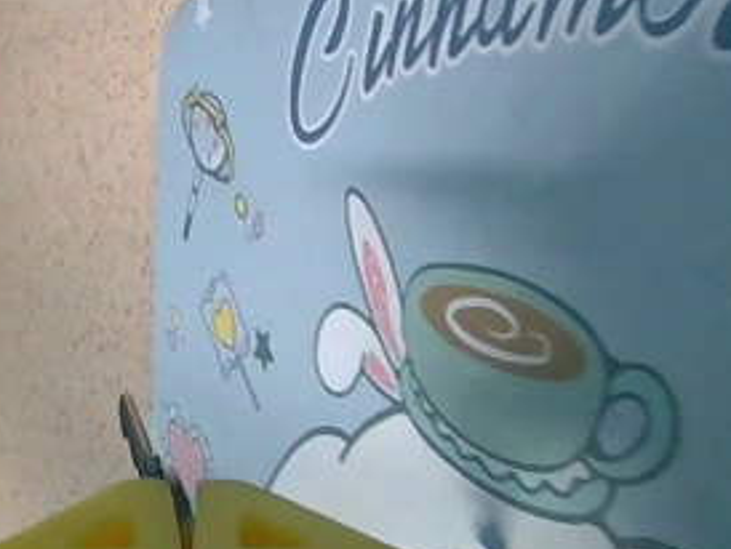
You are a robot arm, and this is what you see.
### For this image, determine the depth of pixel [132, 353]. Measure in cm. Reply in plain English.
Looks like 39.1 cm.

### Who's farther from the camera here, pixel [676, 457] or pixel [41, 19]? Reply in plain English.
The more distant is pixel [41, 19].

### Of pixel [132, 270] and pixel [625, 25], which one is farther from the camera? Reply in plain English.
Pixel [132, 270], I'd say.

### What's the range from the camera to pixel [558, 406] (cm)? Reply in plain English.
Estimated at 11.9 cm.

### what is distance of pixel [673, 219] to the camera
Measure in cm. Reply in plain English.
Maybe 10.7 cm.

